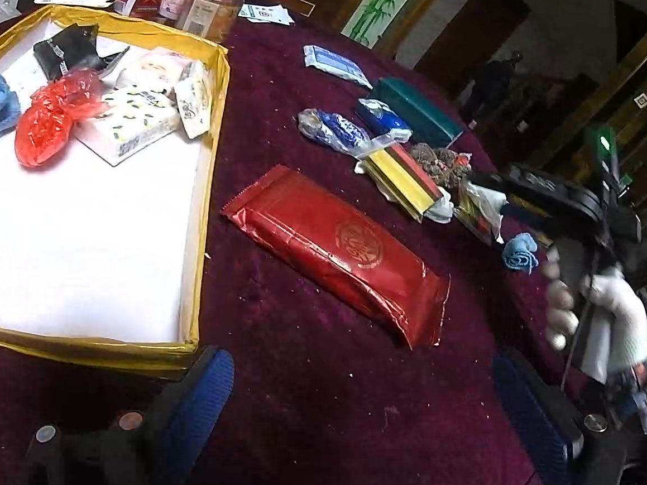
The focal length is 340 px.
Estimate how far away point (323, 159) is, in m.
0.330
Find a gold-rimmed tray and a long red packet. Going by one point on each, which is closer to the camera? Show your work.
Gold-rimmed tray: pixel (202, 179), depth ≈ 18.8 cm
Long red packet: pixel (337, 253), depth ≈ 22.4 cm
Compare the depths: 18.8 < 22.4
Closer: gold-rimmed tray
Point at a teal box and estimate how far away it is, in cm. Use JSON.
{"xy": [413, 113], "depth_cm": 47.0}
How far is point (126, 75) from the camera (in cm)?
20.0
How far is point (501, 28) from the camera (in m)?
3.685
